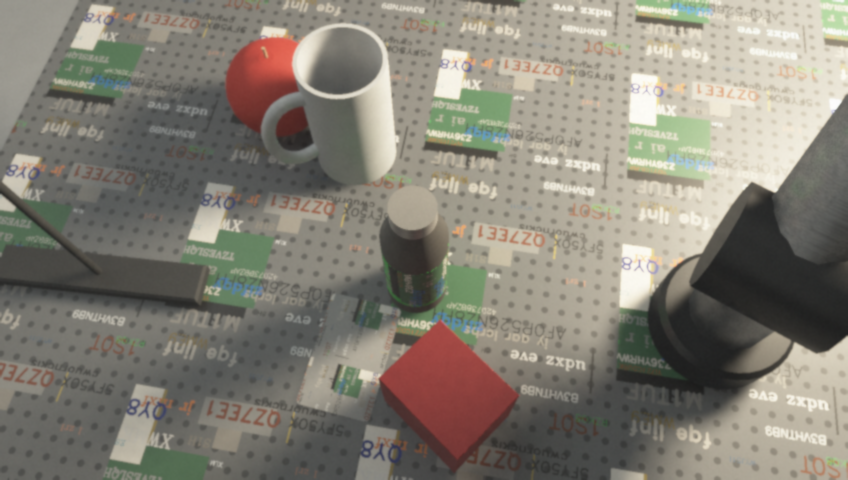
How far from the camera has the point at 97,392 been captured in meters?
0.483

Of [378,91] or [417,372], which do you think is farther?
[378,91]

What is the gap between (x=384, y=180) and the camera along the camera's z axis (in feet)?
1.820

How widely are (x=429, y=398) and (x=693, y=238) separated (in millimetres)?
257

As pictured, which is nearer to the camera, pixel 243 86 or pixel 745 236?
pixel 745 236

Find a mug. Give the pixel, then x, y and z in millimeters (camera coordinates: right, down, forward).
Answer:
[340, 120], at (-58, -83, 472)

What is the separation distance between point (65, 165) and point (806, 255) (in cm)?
54.8

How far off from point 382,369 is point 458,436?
101 mm

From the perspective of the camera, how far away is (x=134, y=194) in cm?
55.2

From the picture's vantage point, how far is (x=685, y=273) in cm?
47.9

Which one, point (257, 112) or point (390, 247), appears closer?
point (390, 247)

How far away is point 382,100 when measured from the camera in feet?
1.564

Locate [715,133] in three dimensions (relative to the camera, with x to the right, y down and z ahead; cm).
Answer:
(24.6, -9.0, 57.1)

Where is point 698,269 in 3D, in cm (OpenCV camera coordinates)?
(16.6, 1.8, 40.9)

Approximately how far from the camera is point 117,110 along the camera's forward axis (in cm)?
58.8

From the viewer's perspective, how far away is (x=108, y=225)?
54.0 centimetres

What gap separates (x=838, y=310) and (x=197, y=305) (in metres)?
0.417

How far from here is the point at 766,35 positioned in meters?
0.615

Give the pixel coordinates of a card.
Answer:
(349,357)
